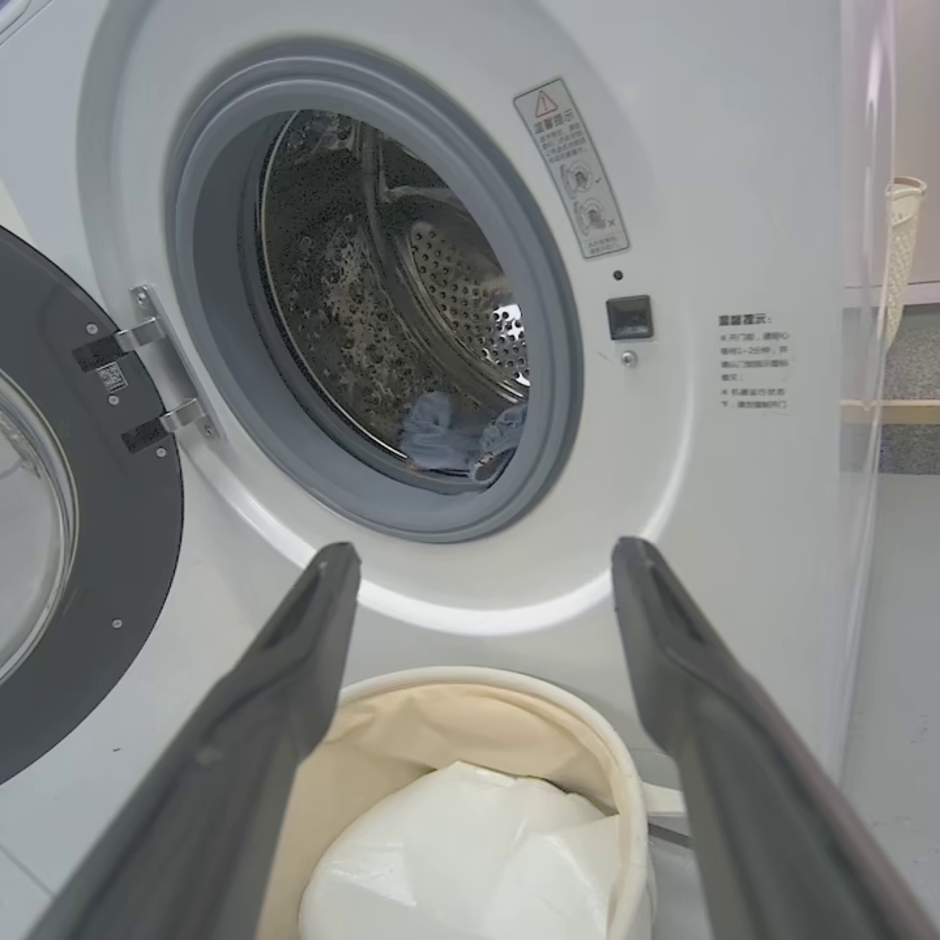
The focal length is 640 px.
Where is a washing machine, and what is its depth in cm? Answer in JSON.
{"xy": [427, 304], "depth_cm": 71.0}
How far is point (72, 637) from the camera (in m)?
0.531
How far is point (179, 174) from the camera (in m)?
0.442
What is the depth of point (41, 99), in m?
0.445
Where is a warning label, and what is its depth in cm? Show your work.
Location: (548, 112)
Opposite edges: (537, 87), (612, 252)
Apparent span = √((612 - 537)² + (252 - 87)²) = 181 px
Actual span ≈ 8.4 cm
Distance = focal length × actual span / apparent span = 640 × 8.4 / 181 = 29.7 cm
